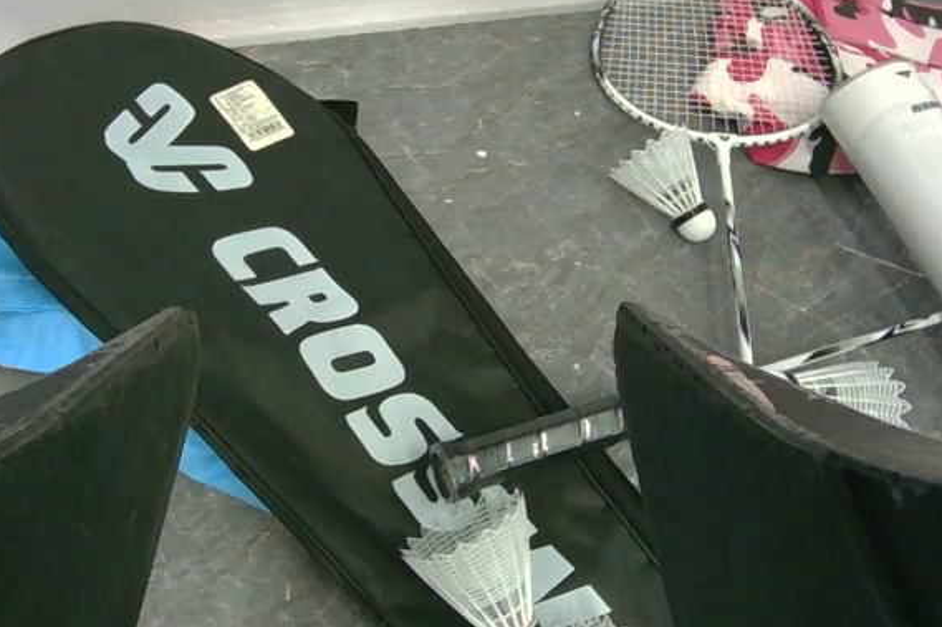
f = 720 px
> Give the straight-line distance between the racket handle @ (472, 459) and the tool tip. Answer in centimeters.
around 22.8 cm
> Do we move right or left to line up with the white shuttlecock @ (467, 555)?
right
> Along the tool's pointing axis, how far past the tip is the white shuttlecock @ (467, 555) in centimeters?
around 1.4 cm
